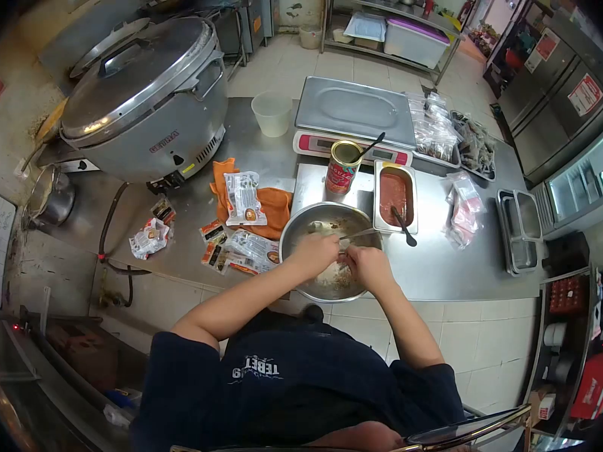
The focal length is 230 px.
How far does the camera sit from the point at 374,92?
23.34 inches

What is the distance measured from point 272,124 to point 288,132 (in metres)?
0.069

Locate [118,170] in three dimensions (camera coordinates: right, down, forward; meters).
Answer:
(-0.499, -0.153, 0.476)

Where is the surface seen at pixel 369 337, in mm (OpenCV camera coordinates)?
(330, 543, 1004)

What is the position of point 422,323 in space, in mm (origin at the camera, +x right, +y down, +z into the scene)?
(221, 176, 355)

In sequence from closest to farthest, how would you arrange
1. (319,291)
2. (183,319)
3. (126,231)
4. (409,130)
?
(183,319) < (319,291) < (409,130) < (126,231)

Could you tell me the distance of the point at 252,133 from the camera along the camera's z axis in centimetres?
73.2

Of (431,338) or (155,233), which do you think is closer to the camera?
(431,338)

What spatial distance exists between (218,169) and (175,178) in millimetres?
131

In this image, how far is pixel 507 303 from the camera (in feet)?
3.953

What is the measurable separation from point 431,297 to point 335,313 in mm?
803

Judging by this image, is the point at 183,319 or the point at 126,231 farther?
the point at 126,231

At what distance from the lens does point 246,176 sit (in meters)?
0.609

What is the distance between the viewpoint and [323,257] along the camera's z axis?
1.329 feet

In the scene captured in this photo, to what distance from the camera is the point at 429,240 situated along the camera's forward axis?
0.588 metres

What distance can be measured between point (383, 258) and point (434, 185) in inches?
15.46

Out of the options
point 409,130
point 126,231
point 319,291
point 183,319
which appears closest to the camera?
point 183,319

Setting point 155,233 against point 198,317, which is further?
point 155,233

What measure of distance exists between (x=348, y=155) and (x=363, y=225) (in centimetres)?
16.1

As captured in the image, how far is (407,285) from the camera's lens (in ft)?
1.842

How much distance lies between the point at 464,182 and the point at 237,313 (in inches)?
28.03

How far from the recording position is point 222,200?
0.611 m

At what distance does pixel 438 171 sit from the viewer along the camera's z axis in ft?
2.085
